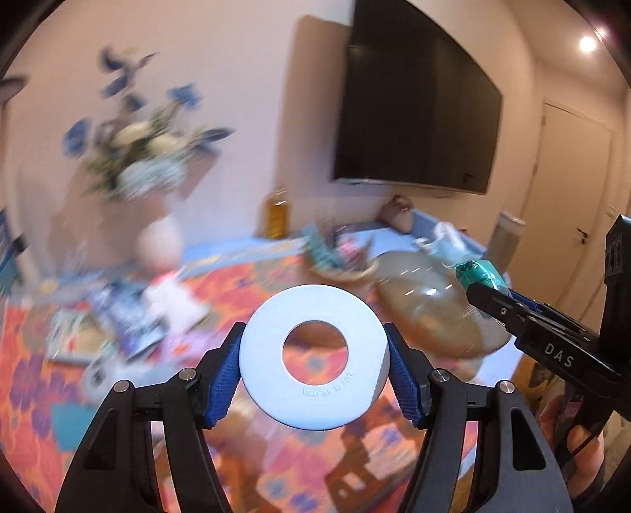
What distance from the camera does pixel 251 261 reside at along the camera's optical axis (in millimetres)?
467

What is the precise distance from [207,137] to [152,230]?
8.07 inches

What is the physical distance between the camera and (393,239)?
0.68 meters

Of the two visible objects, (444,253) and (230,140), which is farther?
(444,253)

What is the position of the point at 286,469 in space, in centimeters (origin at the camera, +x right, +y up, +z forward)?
(-2.6, -20.3, 17.4)

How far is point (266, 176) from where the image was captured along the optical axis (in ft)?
1.69

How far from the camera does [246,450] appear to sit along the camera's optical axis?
185mm

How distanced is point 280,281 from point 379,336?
0.34 m

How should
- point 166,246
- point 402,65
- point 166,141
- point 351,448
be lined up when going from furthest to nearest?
point 402,65, point 166,246, point 166,141, point 351,448

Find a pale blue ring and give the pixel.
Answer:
[314, 362]

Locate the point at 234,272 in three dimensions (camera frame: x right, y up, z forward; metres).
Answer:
(-0.145, -0.017, 0.431)

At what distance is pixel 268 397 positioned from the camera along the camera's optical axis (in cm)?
8.8

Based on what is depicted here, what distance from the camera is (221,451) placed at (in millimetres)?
178

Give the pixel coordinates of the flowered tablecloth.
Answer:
(276, 288)

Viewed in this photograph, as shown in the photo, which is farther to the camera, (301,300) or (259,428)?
(259,428)

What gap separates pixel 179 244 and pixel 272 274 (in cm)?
18.2

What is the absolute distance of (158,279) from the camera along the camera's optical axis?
0.33 meters

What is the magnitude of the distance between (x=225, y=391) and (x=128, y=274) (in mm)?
472

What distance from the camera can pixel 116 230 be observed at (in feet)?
1.25

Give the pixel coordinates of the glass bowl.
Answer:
(430, 316)
